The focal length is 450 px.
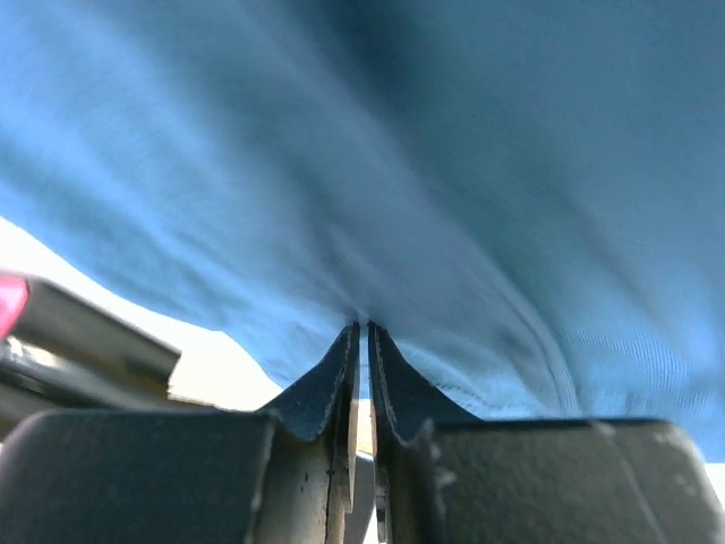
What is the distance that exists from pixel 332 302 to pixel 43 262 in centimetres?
22.0

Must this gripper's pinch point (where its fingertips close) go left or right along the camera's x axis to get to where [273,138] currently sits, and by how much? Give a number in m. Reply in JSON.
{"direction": "left", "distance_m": 0.022}

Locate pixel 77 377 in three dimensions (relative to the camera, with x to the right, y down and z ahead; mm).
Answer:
(-206, 74, 311)

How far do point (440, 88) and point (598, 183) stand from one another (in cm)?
3.9

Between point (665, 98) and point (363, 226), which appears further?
point (363, 226)

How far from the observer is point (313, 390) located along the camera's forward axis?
88 millimetres

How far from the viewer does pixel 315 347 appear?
176mm

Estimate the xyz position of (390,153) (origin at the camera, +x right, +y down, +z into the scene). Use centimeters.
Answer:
(0.5, -2.9, 10.7)

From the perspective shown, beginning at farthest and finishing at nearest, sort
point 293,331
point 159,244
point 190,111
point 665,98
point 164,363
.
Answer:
point 164,363 > point 293,331 > point 159,244 > point 190,111 > point 665,98

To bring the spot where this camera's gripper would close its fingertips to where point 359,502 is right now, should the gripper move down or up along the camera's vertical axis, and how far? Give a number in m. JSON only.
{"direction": "down", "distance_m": 0.180}

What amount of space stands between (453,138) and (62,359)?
32.0 cm

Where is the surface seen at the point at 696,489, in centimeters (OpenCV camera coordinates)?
(2.3, 1.5, 3.0)

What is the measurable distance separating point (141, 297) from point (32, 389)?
0.609 ft

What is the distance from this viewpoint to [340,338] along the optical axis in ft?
0.409

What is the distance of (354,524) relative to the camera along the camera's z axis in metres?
0.379

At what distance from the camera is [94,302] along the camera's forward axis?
0.317 meters

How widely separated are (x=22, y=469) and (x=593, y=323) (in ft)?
0.416

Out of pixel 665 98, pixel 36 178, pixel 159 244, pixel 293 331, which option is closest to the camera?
pixel 665 98

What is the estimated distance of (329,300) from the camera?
150 mm

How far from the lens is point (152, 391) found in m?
0.355

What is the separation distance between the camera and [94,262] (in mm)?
162

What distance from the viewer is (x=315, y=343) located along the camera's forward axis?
174 mm

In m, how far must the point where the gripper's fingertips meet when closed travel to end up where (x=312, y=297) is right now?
0.021

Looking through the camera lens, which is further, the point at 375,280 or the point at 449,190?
the point at 375,280

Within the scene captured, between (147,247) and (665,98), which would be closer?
(665,98)

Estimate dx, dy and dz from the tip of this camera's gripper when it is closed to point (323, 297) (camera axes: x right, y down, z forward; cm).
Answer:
(-1.4, -1.1, 0.1)

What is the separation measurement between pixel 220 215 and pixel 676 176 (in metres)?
0.116
